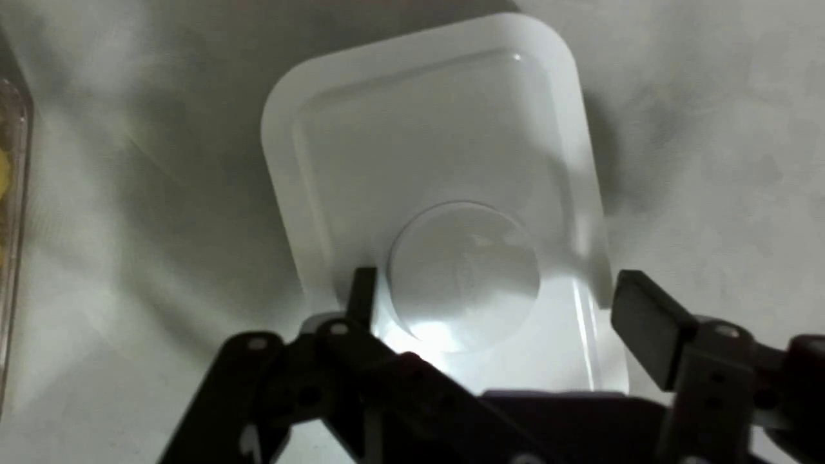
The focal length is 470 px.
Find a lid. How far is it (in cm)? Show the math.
Position in the image: (428, 152)
Edges: (292, 250), (598, 195)
Apparent span = √((598 - 292)² + (250 - 195)²) = 311 px
Physical span ≈ 10.3 cm
Distance from the camera = focal length · physical span / apparent span = 470 · 10.3 / 311 = 15.6 cm
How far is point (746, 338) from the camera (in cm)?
11.5
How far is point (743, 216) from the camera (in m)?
0.205
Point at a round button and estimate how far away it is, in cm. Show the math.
Position in the image: (465, 281)
Edges: (453, 202), (474, 349)
Apparent span = √((474 - 453)² + (349 - 202)²) = 148 px
Physical span ≈ 5.2 cm
Distance from the camera = focal length · physical span / apparent span = 470 · 5.2 / 148 = 16.5 cm
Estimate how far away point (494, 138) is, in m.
0.153
